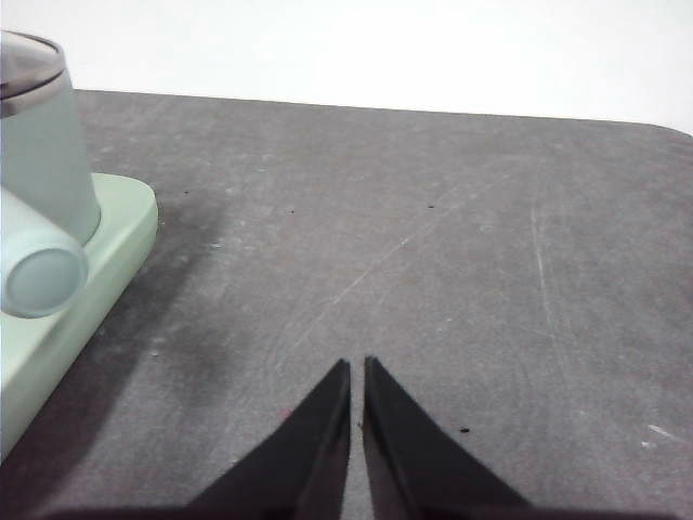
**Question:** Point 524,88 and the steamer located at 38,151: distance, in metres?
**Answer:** 0.593

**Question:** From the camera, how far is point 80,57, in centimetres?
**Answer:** 66.4

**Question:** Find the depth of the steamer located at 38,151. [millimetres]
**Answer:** 227

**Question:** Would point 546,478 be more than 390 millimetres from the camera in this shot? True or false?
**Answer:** false

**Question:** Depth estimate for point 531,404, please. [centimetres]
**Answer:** 26.5

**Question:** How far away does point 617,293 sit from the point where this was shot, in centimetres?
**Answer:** 35.3

